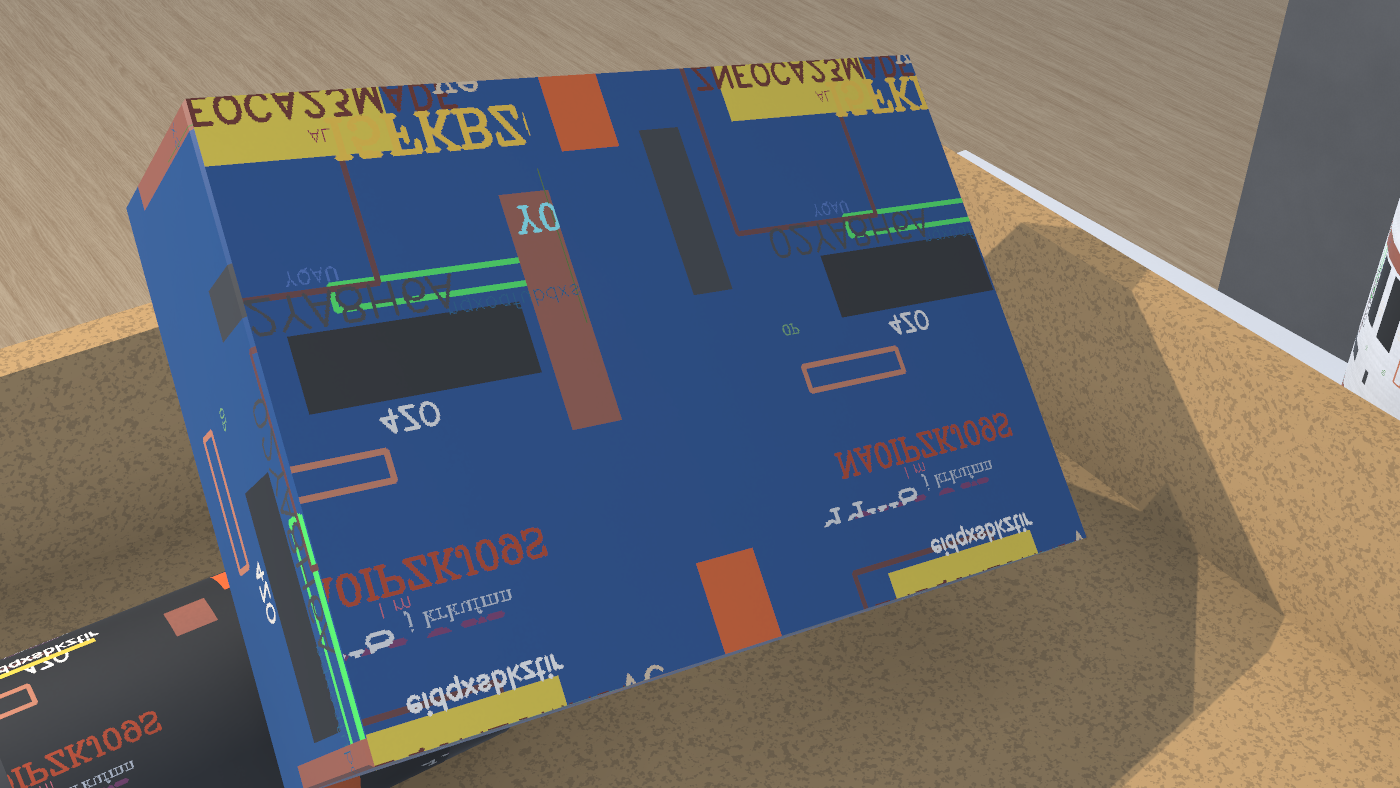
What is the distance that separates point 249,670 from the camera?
14.50 inches

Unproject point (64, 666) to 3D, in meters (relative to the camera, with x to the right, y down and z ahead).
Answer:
(-0.144, 0.062, 0.362)

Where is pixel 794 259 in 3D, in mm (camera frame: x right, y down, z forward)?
(24, -34, 406)

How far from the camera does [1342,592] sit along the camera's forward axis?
1.481ft

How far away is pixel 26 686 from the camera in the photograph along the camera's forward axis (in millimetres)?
357

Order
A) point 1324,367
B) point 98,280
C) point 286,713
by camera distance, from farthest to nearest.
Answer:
point 98,280, point 1324,367, point 286,713

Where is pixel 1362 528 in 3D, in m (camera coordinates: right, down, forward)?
(0.181, 0.037, 0.438)

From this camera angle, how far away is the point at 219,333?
0.34m

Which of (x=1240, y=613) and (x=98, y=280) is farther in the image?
(x=98, y=280)

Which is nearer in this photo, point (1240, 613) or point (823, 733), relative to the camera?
point (823, 733)

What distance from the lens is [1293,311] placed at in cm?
89.7

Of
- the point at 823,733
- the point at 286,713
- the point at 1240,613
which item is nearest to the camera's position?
the point at 286,713

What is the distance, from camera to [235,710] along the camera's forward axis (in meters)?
0.36

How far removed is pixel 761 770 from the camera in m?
0.42

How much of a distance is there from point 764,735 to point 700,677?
0.089 ft

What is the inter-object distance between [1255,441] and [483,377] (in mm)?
235

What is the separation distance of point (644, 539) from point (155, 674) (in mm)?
115

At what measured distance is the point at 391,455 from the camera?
13.09 inches

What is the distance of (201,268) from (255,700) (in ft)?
0.33

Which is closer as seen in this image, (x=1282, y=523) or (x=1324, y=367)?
(x=1282, y=523)

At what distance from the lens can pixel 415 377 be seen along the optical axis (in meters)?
0.34

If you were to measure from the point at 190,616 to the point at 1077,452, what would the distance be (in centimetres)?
28.9

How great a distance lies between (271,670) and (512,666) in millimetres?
57
